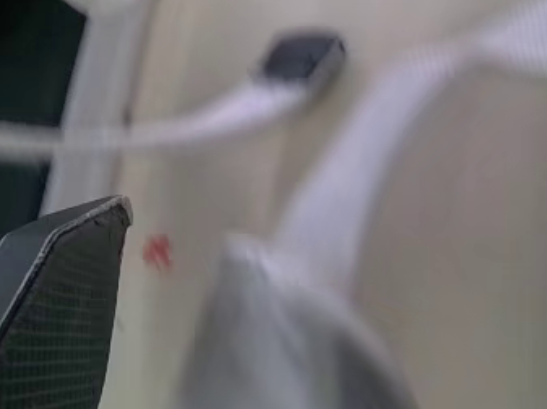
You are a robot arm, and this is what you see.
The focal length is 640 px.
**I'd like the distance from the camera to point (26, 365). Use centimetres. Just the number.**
6.8

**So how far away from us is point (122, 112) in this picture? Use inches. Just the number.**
8.6

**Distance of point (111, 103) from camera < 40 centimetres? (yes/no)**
Yes.

